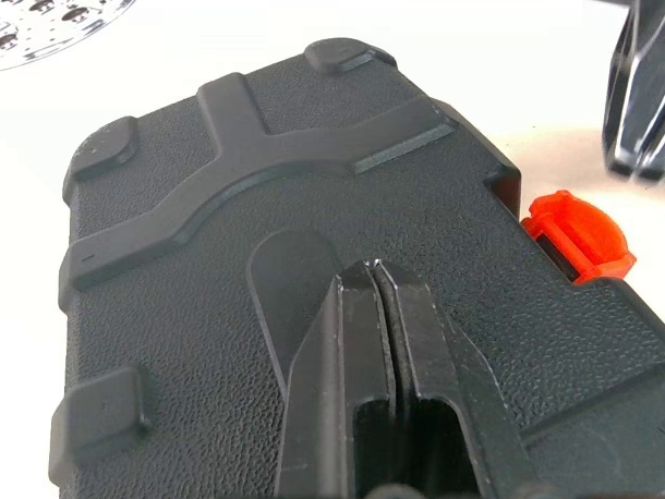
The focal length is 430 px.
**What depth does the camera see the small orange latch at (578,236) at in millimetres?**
The depth is 107 mm.

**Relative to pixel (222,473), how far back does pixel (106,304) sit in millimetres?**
Looks like 32 mm.

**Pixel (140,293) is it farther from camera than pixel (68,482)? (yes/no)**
Yes

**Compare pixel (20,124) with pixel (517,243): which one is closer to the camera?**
Pixel (517,243), I think.

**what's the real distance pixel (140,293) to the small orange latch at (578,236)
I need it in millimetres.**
Roughly 118 mm in a straight line.

